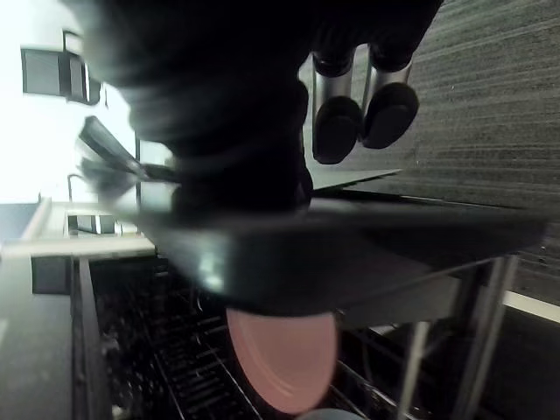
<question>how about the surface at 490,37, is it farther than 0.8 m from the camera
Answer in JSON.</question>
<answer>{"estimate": false}</answer>
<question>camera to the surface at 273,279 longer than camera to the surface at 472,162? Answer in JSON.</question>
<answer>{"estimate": false}</answer>
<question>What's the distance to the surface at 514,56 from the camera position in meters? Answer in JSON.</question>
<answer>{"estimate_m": 0.436}</answer>
